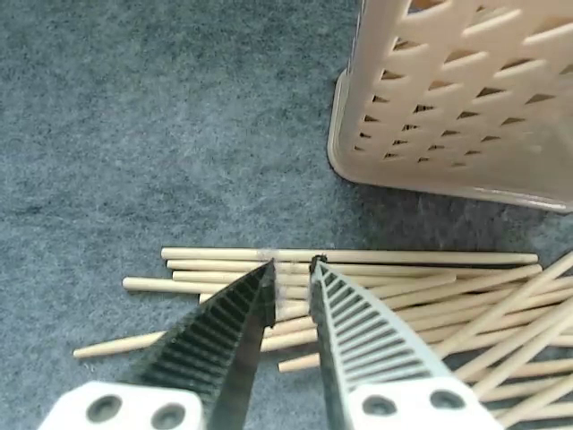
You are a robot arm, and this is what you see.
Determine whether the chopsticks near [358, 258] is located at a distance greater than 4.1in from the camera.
yes
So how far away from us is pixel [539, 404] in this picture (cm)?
Close to 18.8cm.
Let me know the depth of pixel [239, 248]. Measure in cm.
Maybe 21.4cm.
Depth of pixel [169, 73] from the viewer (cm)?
It's roughly 24.2cm from the lens.
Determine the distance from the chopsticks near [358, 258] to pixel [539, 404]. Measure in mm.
~106mm
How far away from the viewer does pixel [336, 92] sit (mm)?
Around 236mm.
